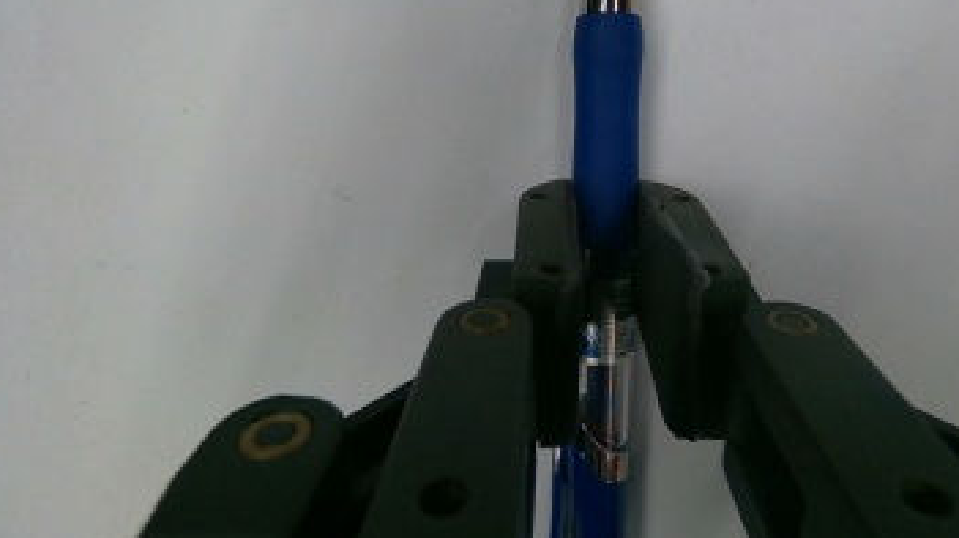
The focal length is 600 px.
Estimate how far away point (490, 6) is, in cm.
10.8
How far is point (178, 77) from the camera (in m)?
0.12
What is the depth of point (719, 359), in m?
0.08
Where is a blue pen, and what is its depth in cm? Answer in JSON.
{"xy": [591, 465], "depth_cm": 9.7}
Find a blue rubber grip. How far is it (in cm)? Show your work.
Pixel: (607, 34)
Endpoints: (607, 15), (607, 249)
Apparent span = 249 - 15 = 234 px
Physical span: about 3.5 cm
Distance = focal length * physical span / apparent span = 600 * 3.5 / 234 = 9.0 cm
